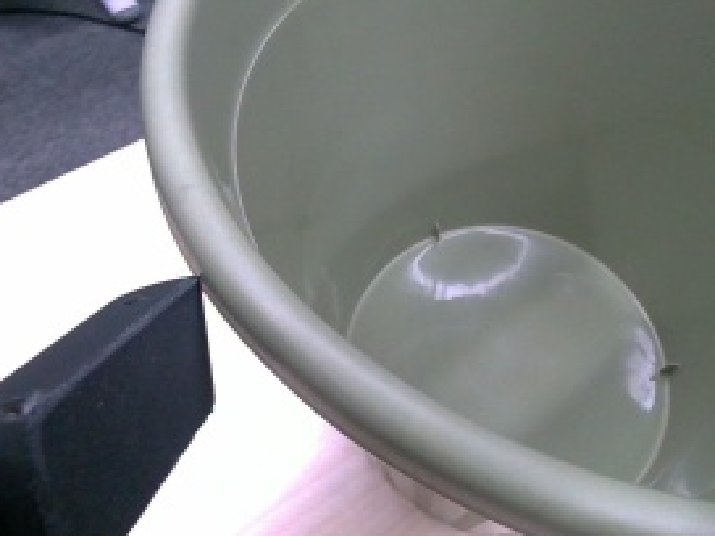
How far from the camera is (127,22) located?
1.52 meters

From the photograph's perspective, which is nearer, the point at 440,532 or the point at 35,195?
the point at 440,532

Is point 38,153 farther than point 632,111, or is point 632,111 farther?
point 38,153

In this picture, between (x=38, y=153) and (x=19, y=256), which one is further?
(x=38, y=153)

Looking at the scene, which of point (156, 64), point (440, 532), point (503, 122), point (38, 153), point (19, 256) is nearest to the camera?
point (156, 64)

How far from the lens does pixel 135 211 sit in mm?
357

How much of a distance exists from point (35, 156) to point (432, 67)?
4.354ft

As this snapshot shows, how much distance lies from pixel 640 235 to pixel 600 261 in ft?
0.06

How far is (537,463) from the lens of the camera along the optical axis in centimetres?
7.5

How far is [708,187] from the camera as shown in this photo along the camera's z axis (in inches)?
7.34

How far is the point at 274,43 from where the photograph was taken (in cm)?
16.7

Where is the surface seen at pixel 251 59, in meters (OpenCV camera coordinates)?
(-0.028, -0.057, 0.159)

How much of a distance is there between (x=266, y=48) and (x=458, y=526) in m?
0.21

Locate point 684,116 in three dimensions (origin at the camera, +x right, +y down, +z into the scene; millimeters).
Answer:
(115, -53, 186)

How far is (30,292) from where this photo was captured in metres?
0.34

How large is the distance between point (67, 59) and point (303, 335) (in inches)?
63.77

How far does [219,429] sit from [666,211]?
0.22 m

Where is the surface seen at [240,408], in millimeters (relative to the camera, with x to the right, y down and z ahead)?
(-55, 67, 284)

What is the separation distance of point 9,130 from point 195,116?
1451 mm

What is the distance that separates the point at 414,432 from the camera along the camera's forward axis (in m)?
0.08

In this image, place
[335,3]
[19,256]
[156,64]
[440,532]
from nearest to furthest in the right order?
1. [156,64]
2. [335,3]
3. [440,532]
4. [19,256]

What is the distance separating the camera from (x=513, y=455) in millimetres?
76

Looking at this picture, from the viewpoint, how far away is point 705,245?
0.19 metres
